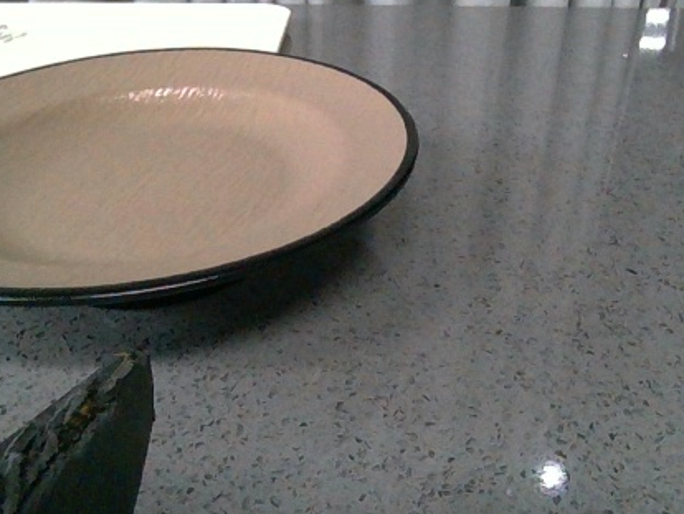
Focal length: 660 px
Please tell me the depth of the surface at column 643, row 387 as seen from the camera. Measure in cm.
21.3
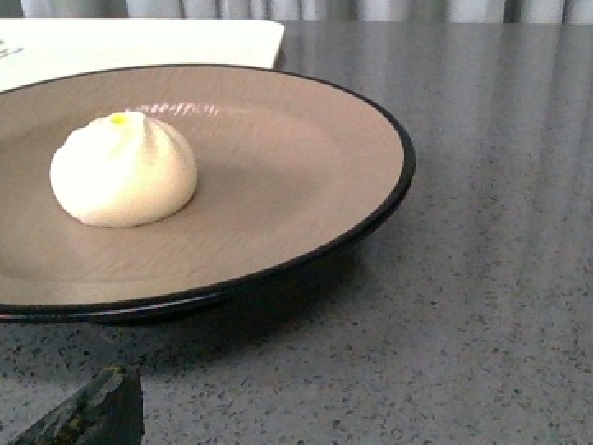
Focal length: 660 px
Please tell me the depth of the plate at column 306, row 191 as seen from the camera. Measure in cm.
28.6
